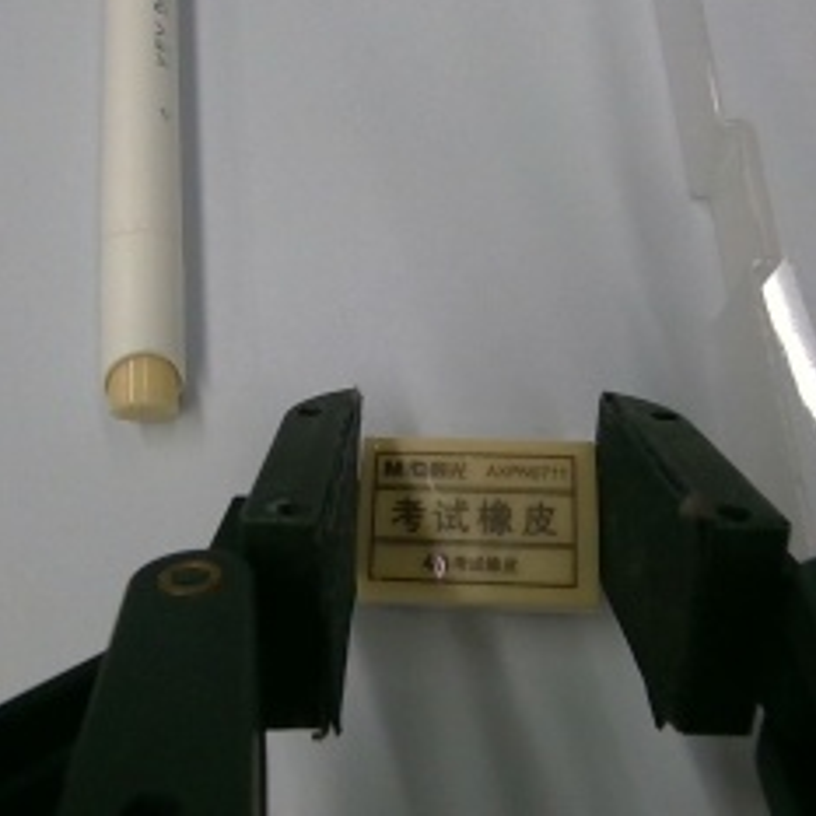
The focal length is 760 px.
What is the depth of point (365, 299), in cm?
12.6
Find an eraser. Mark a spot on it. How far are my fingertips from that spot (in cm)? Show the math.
Where the fingertips would meet: pixel (461, 439), depth ≈ 11.2 cm
Eraser: pixel (481, 537), depth ≈ 8.5 cm
Forward = object depth - fingertip depth = 8.5 - 11.2 = -2.7 cm
Right of the fingertips ≈ 0.0 cm
Down from the fingertips ≈ 0.9 cm
Total distance = √(forward² + right² + down²) = √((-2.7)² + 0.0² + 0.9²) = 2.8 cm
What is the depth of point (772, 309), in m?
0.120
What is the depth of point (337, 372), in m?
0.123
